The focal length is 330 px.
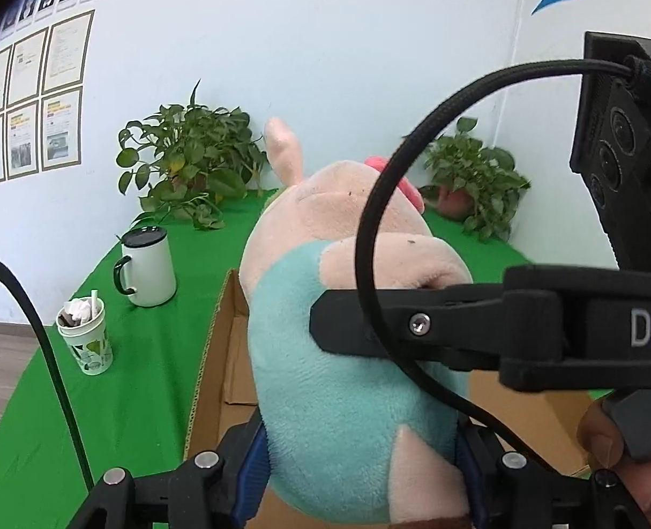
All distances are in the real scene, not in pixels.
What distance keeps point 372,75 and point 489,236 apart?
0.71 m

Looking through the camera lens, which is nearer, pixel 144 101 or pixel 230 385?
pixel 230 385

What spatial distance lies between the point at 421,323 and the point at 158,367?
1.305ft

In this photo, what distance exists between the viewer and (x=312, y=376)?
0.283 feet

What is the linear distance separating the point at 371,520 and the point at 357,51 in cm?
124.8

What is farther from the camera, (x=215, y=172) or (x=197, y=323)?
(x=215, y=172)

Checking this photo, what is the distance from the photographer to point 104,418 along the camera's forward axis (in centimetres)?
28.1

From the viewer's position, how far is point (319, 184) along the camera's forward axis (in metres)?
0.12

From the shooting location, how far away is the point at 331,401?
83 mm

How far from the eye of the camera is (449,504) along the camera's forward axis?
6.3 centimetres

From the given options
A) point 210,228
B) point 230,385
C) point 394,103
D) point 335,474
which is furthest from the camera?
point 394,103

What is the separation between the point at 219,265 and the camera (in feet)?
2.06

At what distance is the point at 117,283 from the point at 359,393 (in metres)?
0.47

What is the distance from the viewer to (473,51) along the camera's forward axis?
0.99m

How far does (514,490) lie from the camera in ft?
0.17

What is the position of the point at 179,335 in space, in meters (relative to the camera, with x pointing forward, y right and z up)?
(0.426, -0.211, -0.095)

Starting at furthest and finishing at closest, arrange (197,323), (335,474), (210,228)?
(210,228) → (197,323) → (335,474)

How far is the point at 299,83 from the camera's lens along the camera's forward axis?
40.56 inches

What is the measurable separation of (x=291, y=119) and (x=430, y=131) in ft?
3.79

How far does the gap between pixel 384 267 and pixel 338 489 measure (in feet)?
0.22

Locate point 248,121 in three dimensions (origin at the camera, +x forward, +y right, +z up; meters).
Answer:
(1.048, -0.275, 0.503)

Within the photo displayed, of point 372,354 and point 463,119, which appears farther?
point 463,119

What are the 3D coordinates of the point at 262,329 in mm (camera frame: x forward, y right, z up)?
(98, -20, -20)
